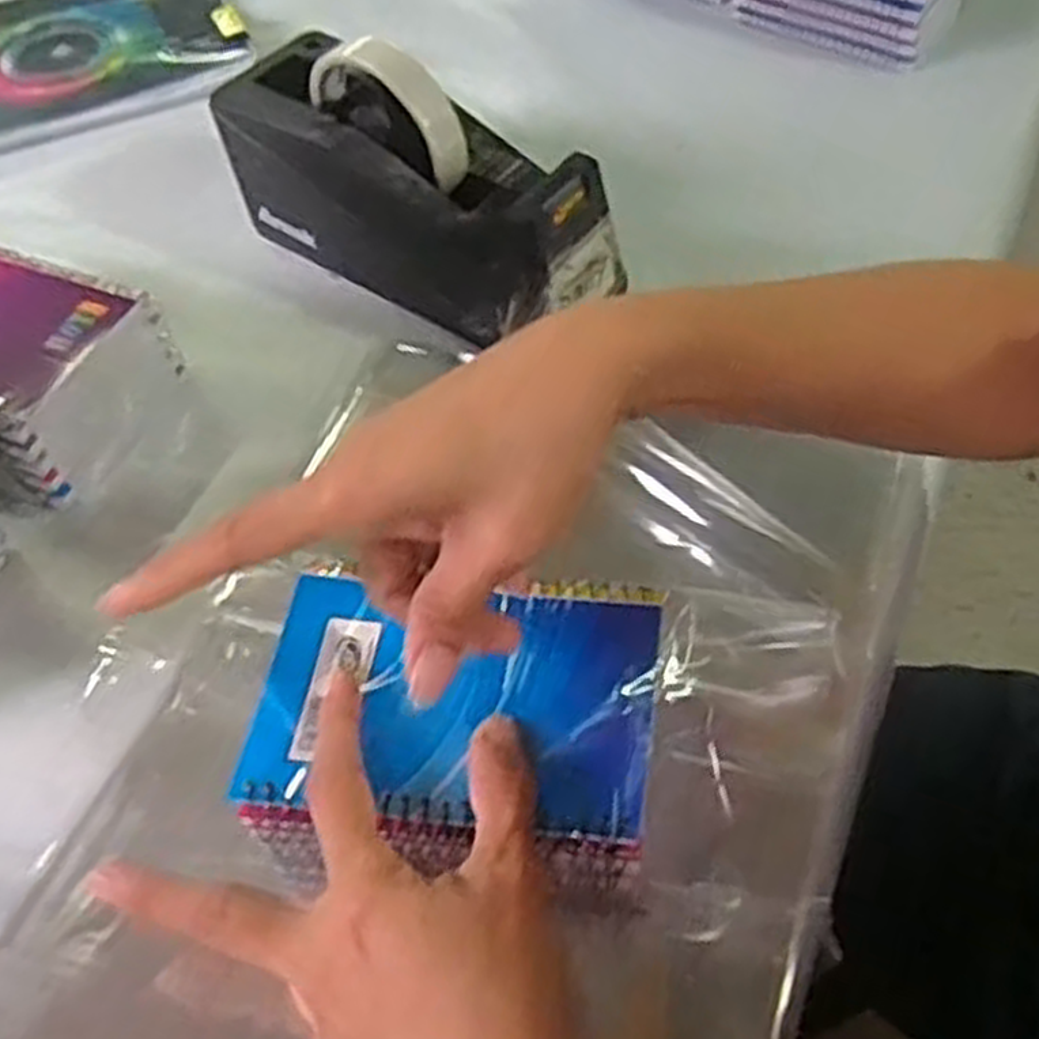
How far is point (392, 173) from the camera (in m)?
0.493
